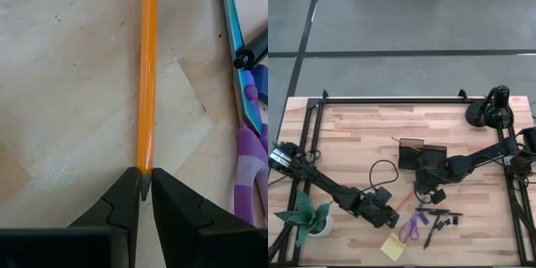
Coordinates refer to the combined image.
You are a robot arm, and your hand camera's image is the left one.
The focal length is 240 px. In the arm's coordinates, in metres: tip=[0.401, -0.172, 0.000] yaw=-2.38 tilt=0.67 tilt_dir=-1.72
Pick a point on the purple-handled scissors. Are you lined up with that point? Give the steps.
Purple-handled scissors: at (266, 167)
Going straight down, the gripper lands at: (136, 176)
Gap right in the picture: about 0.083 m
Gap up in the picture: about 0.001 m
Picture right, in the arm's axes = (cos(yaw), sin(yaw)) = (cos(-2.38), sin(-2.38)) = (-0.724, -0.690)
Picture up, in the arm's axes = (-sin(yaw), cos(yaw)) = (0.690, -0.724)
Move = gap right * picture right + gap up * picture up = 0.083 * (-0.724, -0.690) + 0.001 * (0.690, -0.724) = (-0.059, -0.058) m
Goal = tip + move = (0.401, -0.172) + (-0.059, -0.058) = (0.342, -0.230) m
Length of the move = sqrt((-0.059)^2 + (-0.058)^2) = 0.083 m
Lined up (within 0.02 m)? 0.083 >= 0.02, so no
